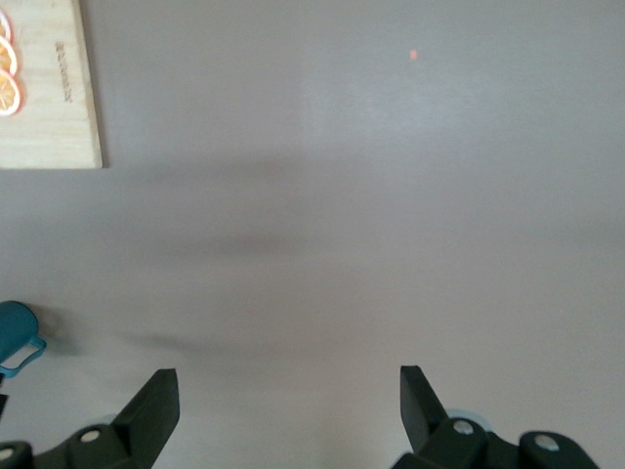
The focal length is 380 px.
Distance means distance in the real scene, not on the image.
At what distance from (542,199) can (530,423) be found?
35.7 centimetres

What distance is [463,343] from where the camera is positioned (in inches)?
22.08

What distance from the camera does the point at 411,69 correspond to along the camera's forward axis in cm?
46.9

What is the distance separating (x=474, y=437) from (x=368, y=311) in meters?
0.46

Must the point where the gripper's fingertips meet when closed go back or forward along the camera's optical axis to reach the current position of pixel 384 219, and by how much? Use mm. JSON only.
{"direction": "forward", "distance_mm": 356}

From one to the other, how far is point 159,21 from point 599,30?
1.752 ft

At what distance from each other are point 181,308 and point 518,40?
0.58 m

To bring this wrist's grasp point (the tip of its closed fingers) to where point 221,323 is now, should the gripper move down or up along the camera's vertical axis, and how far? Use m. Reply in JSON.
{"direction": "down", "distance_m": 0.074}

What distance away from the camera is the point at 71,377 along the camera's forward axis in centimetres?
61.5

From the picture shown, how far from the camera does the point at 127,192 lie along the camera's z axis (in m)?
0.53

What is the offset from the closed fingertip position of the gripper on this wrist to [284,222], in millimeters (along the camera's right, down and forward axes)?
(-31, -79, 364)

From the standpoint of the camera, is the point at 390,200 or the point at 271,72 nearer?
the point at 271,72

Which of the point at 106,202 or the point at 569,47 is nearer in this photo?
the point at 569,47

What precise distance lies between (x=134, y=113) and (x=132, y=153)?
53 millimetres

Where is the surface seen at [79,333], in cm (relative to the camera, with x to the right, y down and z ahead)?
(-37.2, 15.4, 59.2)

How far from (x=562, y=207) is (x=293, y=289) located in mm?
384

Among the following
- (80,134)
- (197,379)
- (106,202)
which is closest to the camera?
(80,134)

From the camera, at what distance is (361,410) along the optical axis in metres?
0.60

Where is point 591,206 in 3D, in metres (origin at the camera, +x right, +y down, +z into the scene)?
(0.369, -0.039, 0.499)

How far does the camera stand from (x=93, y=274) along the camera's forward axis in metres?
0.56

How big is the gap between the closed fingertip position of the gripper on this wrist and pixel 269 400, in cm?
48.9

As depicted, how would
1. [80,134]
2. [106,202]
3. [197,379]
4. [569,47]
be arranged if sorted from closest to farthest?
[569,47] < [80,134] < [106,202] < [197,379]

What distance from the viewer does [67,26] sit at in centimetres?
46.7

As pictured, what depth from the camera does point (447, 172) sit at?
49.8 cm

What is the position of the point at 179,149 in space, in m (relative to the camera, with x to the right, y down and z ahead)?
(-0.184, -0.116, 0.510)

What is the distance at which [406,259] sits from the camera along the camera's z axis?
0.53 m

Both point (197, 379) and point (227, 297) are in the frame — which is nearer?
point (227, 297)
